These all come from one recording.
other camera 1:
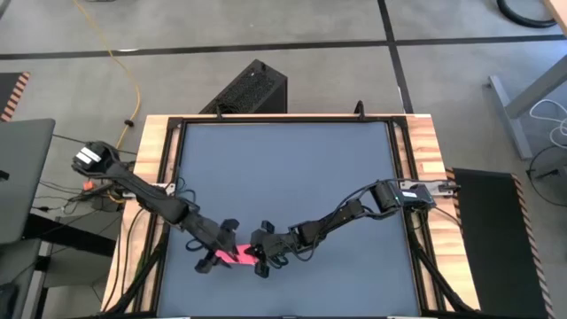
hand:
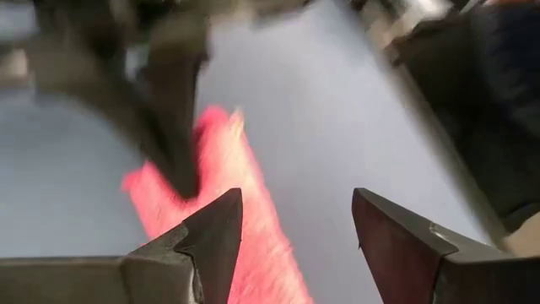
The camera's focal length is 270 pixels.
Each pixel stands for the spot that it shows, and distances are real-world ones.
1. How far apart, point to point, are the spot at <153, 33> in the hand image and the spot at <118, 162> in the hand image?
The distance is about 9 cm.
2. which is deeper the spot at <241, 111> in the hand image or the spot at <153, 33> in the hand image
The spot at <241, 111> in the hand image.
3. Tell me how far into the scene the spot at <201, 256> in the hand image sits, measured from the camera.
Maybe 6 cm.
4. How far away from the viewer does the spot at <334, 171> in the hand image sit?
Estimated at 21 cm.
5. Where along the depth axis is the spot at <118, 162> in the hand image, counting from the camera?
I'd estimate 17 cm.
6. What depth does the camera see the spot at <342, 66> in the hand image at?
It's roughly 26 cm from the lens.
